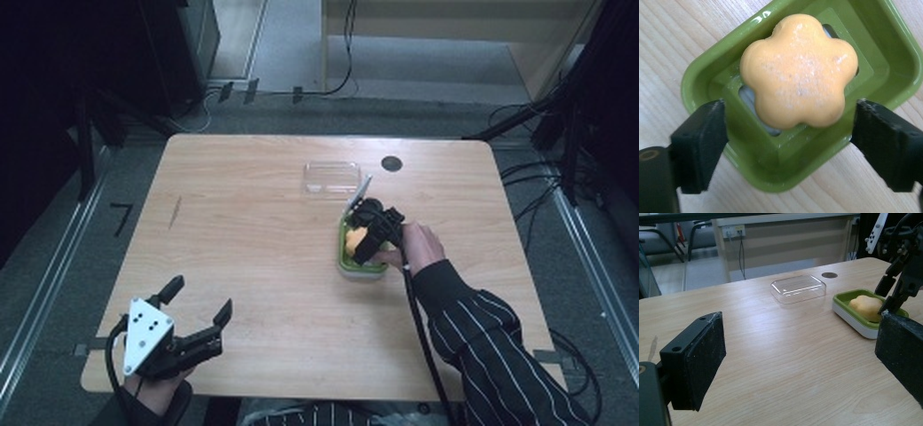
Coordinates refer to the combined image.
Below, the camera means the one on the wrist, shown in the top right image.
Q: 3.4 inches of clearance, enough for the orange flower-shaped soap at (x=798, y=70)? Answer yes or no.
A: Yes
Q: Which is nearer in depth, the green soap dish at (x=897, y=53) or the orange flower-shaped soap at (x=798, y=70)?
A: The orange flower-shaped soap
